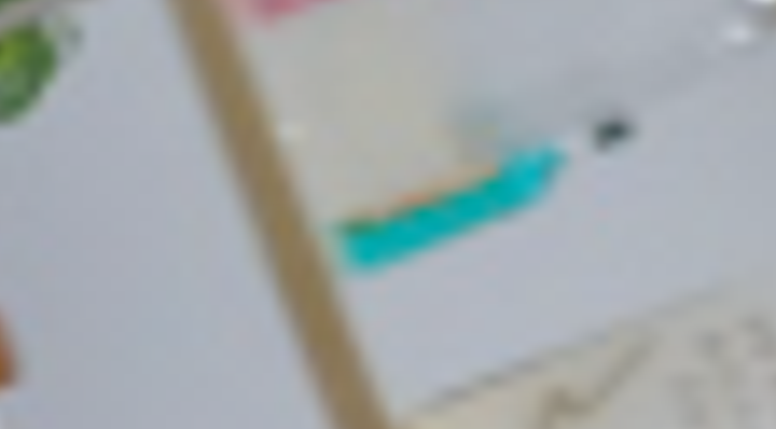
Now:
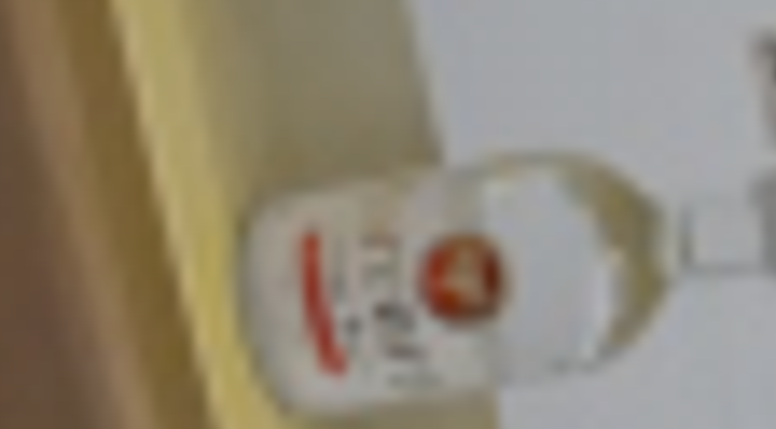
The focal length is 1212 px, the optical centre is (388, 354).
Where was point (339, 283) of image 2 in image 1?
out of view
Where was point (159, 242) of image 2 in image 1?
out of view
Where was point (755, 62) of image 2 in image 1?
out of view
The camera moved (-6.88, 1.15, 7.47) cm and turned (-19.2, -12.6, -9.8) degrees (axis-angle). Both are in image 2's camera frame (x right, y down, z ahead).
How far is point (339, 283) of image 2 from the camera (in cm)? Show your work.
Same point in image 1: out of view, so can't triangulate
Depth by eye ≈ 19.5 cm
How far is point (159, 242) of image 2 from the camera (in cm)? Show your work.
Same point in image 1: out of view, so can't triangulate
Depth by eye ≈ 18.3 cm
